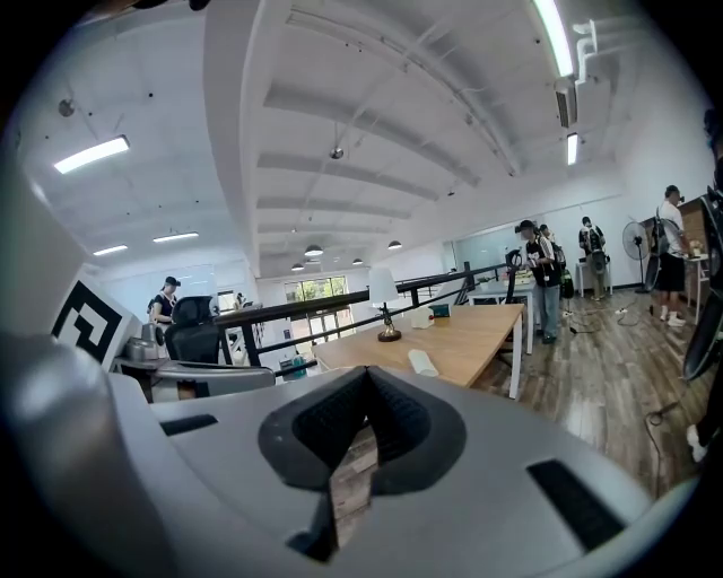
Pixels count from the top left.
What's the camera depth reading for point (427, 218)? Answer in a sentence.
=> From where the picture was taken, point (427, 218) is about 5.50m away.
point (327, 217) or point (262, 187) nearer to camera
Answer in a sentence.
=> From the camera's viewpoint, the closer of point (327, 217) and point (262, 187) is point (262, 187).
From this vantage point, how far off is point (399, 323)? Answer in a sentence.
=> In this image, the depth of point (399, 323) is roughly 1.17m.
Depth estimate for point (367, 255), please. Answer in a sentence.
=> The distance between the lens and point (367, 255) is 7.07m.
What's the 3D distance point (278, 206) to point (262, 187)? Answer in a sentence.
=> Between point (278, 206) and point (262, 187), the distance is 0.69m.
Estimate the distance that separates point (399, 323) and point (367, 255). Answer in a sentence.
=> In the real scene, point (399, 323) and point (367, 255) are separated by 6.09m, point to point.
